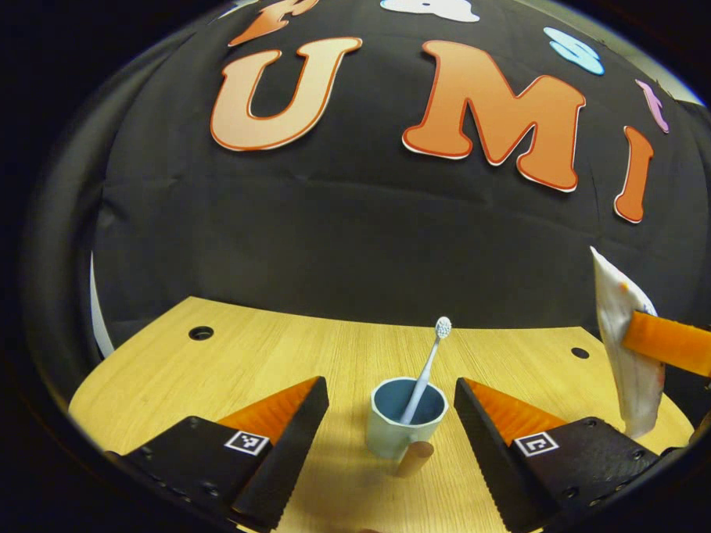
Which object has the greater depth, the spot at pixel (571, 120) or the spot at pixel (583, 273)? spot at pixel (583, 273)
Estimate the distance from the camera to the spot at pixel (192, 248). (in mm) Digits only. 503
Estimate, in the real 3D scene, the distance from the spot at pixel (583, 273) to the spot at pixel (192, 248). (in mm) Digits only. 975
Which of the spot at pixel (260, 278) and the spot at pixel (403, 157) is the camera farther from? spot at pixel (260, 278)
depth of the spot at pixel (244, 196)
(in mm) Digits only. 448
